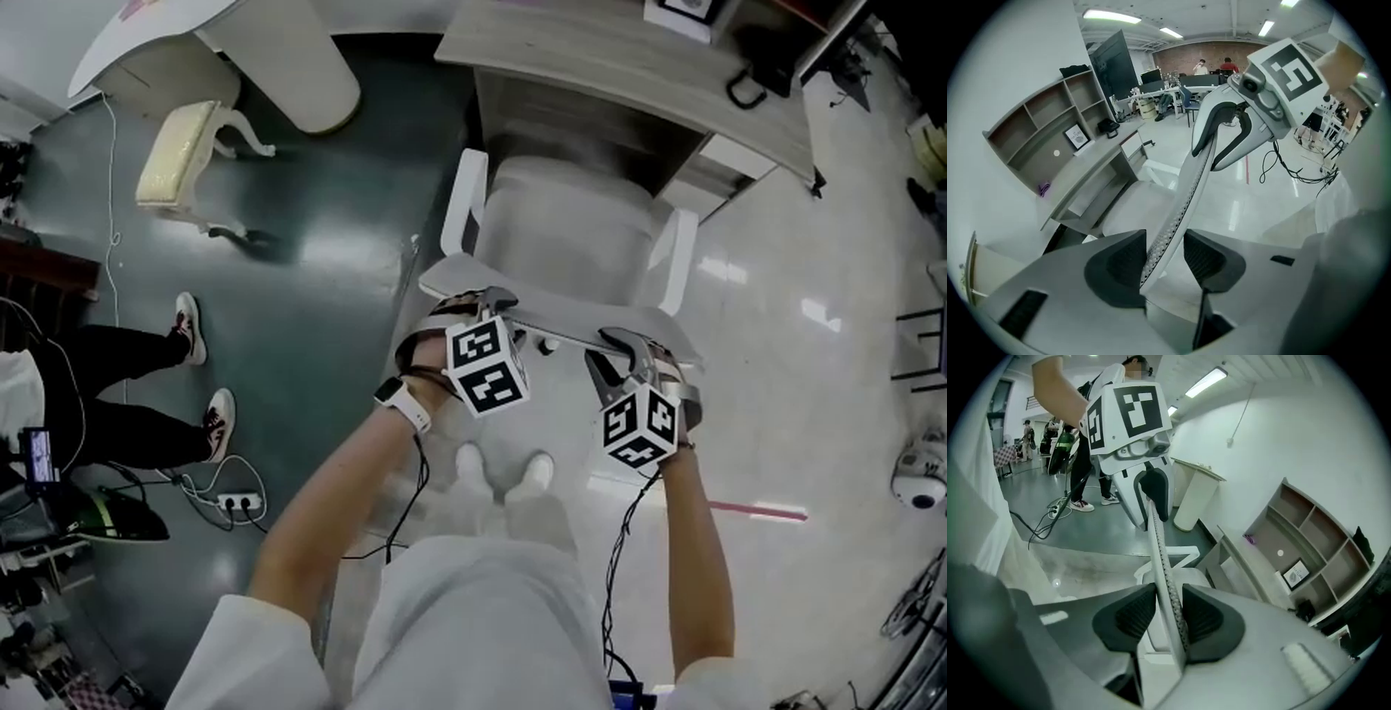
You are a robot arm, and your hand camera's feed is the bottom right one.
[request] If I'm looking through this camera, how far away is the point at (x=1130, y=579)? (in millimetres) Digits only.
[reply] 892
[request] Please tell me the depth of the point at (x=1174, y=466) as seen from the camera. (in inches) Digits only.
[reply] 58
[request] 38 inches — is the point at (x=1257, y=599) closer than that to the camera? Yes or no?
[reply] Yes.
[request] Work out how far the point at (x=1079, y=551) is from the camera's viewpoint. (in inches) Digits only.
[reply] 25
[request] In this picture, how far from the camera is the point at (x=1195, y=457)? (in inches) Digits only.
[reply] 72
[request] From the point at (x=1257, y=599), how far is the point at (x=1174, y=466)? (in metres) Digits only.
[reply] 1.79
